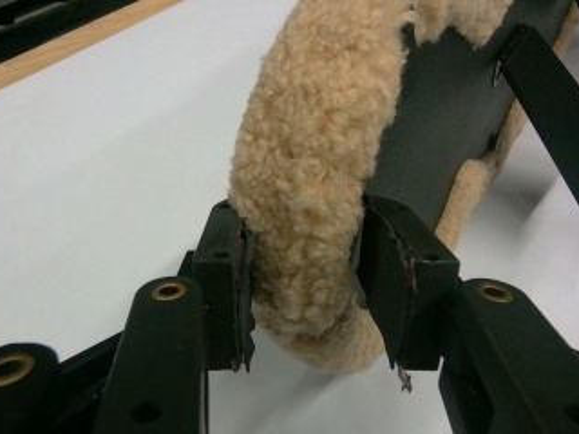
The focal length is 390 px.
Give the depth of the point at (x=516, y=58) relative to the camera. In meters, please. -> 0.17 meters
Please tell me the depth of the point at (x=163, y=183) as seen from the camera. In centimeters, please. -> 22 centimeters
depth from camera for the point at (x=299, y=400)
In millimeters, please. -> 150 millimeters
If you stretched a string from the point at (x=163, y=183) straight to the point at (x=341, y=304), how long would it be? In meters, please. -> 0.16 meters
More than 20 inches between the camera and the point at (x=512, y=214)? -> no
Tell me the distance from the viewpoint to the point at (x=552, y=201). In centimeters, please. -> 21 centimeters
